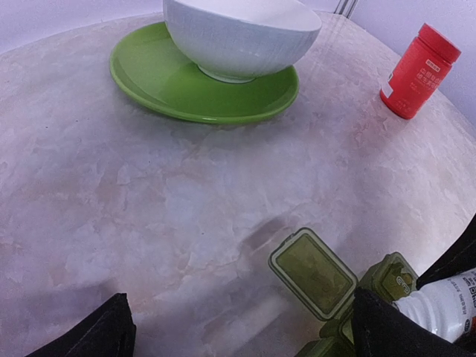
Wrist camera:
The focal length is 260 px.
If the robot picked up the white bowl at x=240, y=41 and carried it to the small white bottle at x=442, y=306, would that object end up farther from the camera or closer to it than where it started?
closer
Toward the white bowl at x=240, y=41: must the green plate at x=151, y=70 shift left or right in the frame?
right
Pretend the robot grabs the small white bottle at x=442, y=306 and brings it to the white bowl at x=240, y=41. Does the gripper carry it left or right in the frame?
left
Image-frame direction for moving the red cylindrical bottle at x=430, y=56 into line with the gripper: left or right?
left
In which vertical direction within the image would the gripper move toward the white bowl at x=240, y=41?
up
